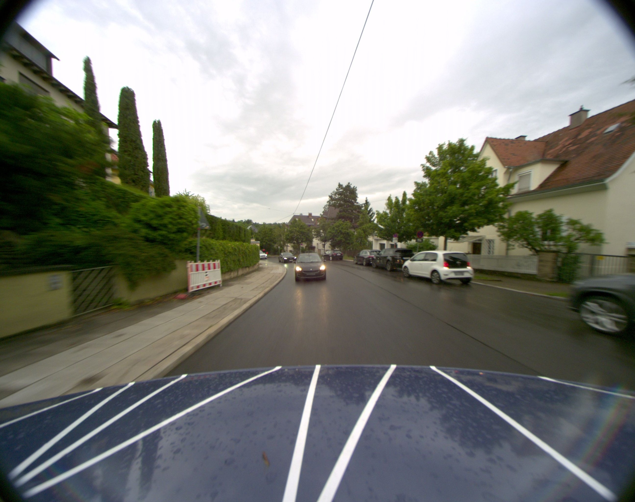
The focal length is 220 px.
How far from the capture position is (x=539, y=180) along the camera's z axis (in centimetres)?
1412

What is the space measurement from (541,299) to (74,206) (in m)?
12.9

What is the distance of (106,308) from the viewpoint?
5642mm

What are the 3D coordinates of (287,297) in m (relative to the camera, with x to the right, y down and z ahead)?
(-1.13, 1.62, 8.10)

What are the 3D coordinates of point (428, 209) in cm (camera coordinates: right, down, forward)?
(618, -246, 1260)

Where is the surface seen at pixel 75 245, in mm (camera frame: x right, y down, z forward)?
(-6444, -210, 5900)

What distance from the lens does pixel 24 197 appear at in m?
3.31

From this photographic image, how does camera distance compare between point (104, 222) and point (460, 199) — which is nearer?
point (104, 222)

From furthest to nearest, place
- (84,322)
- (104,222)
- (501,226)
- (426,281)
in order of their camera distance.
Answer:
(501,226) → (426,281) → (104,222) → (84,322)

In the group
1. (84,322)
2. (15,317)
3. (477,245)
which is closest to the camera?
(15,317)

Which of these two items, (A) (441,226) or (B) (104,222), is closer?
(B) (104,222)

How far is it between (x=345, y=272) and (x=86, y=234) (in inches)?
502

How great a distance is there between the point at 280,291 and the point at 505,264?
1380cm

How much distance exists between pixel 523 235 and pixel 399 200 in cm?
984

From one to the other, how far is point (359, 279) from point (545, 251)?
10218 millimetres

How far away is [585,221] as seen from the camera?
39.0 feet

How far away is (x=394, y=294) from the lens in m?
8.16

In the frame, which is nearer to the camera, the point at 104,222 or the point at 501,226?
the point at 104,222

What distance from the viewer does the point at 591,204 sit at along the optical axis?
11.6 m

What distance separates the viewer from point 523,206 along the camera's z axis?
15086mm

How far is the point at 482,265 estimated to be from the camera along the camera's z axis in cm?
1543

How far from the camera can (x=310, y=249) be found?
2409 inches

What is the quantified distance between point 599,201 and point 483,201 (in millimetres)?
5298
